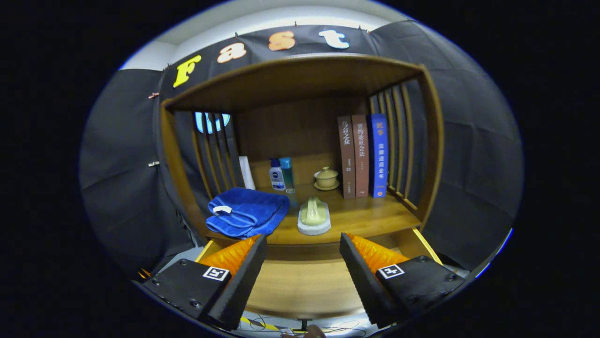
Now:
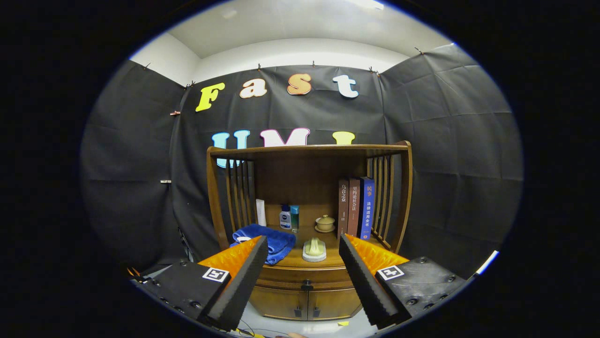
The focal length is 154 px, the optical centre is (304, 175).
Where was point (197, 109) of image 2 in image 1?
[174, 84]
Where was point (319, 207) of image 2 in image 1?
[317, 157]
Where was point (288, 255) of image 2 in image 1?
[278, 227]
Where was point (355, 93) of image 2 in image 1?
[346, 44]
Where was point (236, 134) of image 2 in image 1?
hidden
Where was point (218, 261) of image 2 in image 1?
on the gripper
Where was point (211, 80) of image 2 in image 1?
[186, 57]
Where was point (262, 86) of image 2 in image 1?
[240, 48]
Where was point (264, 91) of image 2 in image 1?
[243, 52]
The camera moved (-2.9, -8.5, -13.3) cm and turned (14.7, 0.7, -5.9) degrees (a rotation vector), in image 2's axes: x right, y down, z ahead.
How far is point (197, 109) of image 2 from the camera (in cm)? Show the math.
Same point in image 1: (174, 84)
Lens distortion: too large to triangulate
Depth by eye ≈ 100.2 cm
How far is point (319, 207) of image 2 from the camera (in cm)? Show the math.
Same point in image 1: (317, 157)
Lens distortion: small
With the camera's turn undone = (317, 157) rotated by (-14.7, -0.7, 5.9) degrees = (315, 198)
Shift in y = 198 - 207 = -9 px, too small to triangulate
Depth by eye ≈ 69.6 cm
